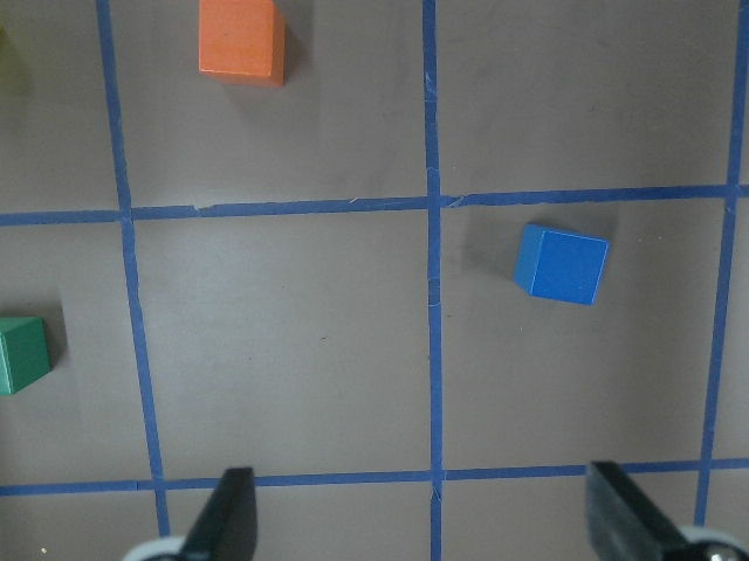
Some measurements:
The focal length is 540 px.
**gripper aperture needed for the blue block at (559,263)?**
That'd be about 0.06 m.

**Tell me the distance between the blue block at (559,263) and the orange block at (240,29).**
About 0.27 m, straight-line.

